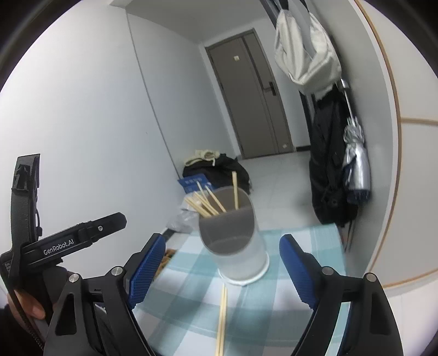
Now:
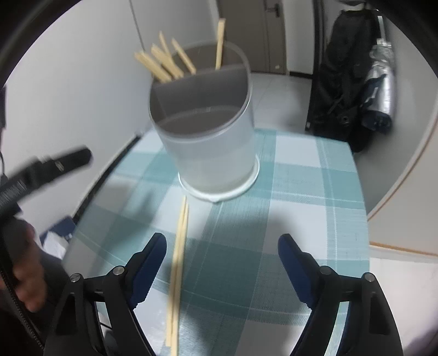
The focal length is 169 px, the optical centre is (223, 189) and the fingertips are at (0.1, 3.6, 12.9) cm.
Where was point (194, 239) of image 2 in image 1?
[231, 307]
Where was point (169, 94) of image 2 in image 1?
[211, 226]
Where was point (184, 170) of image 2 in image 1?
[223, 269]
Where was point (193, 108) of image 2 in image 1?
[226, 237]
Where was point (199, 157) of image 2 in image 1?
[232, 263]
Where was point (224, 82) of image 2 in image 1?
[241, 218]
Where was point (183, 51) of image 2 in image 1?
[213, 194]
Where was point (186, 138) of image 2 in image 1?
[224, 255]
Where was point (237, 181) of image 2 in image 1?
[256, 272]
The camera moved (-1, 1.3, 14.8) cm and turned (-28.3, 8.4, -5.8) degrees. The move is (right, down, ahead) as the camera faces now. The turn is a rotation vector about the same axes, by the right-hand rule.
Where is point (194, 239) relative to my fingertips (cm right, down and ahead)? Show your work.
Same point in image 1: (231, 307)
Lens distortion: too large to triangulate
Depth ≈ 18.8 cm
Right of the camera ≈ -3.4 cm
Down from the camera ≈ 5.7 cm
From the fingertips = (right, down, depth) - fingertips = (-3.4, 5.7, 18.8) - (0.1, 3.6, 12.9) = (-3.5, 2.1, 5.9) cm
Would closing now pinch that exact spot? no
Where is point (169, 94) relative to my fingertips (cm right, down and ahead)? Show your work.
Same point in image 1: (211, 226)
Lens distortion: too large to triangulate
Depth ≈ 16.2 cm
Right of the camera ≈ -6.1 cm
Down from the camera ≈ -10.9 cm
From the fingertips = (right, down, depth) - fingertips = (-6.1, -10.9, 16.2) - (0.1, 3.6, 12.9) = (-6.2, -14.5, 3.3) cm
Would closing now pinch that exact spot? no
